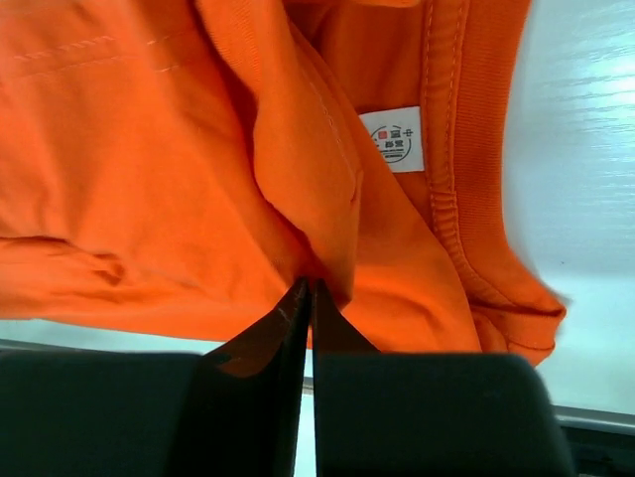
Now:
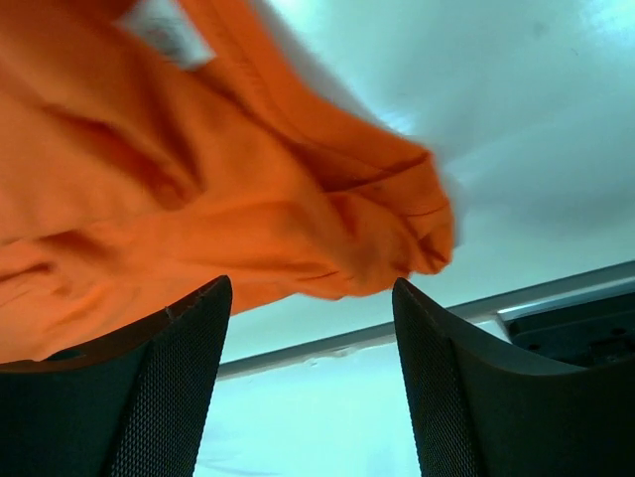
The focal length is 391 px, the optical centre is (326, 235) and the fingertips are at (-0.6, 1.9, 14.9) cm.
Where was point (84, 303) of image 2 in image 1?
[122, 290]
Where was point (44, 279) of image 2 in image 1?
[92, 260]
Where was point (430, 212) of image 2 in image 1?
[534, 348]
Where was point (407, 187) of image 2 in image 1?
[526, 325]
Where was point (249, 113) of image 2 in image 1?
[433, 230]
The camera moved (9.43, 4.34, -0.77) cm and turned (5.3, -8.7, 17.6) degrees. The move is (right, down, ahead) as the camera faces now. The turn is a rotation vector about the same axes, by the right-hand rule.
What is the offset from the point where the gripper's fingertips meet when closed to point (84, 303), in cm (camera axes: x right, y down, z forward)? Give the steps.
In image 1: (122, 290)
Lens distortion: small
With the camera's turn undone = (122, 290) rotated by (-5.3, 8.7, -17.6) degrees = (218, 371)
Shift in x = 218 - 84 = 134 px
Pixels from centre = 218 - 326 = -108 px
Depth = (focal length * move right - pixels from centre * move ahead) / shift = (391 * 9.43 - (-108) * (-0.77)) / 134 = (3687.13 - 83.16) / 134 = 3603.97 / 134 = 26.9 cm
Right of the camera: about -16.9 cm
Down from the camera: about 4.7 cm
Offset = (right, down, depth) - fingertips = (-16.9, 4.7, 26.9) - (-0.6, 1.9, 14.9) = (-16.3, 2.8, 12.0) cm
Would closing now pinch that exact spot? no
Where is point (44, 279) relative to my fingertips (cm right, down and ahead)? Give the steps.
In image 1: (92, 260)
Lens distortion: small
With the camera's turn undone = (92, 260) rotated by (-5.3, 8.7, -17.6) degrees = (185, 350)
Shift in x = 185 - 44 = 141 px
Pixels from centre = 185 - 326 = -141 px
Depth = (focal length * move right - pixels from centre * move ahead) / shift = (391 * 9.43 - (-141) * (-0.77)) / 141 = (3687.13 - 108.57) / 141 = 3578.56 / 141 = 25.4 cm
Right of the camera: about -18.6 cm
Down from the camera: about 2.9 cm
Offset = (right, down, depth) - fingertips = (-18.6, 2.9, 25.4) - (-0.6, 1.9, 14.9) = (-18.0, 1.0, 10.5) cm
Would closing now pinch that exact spot? no
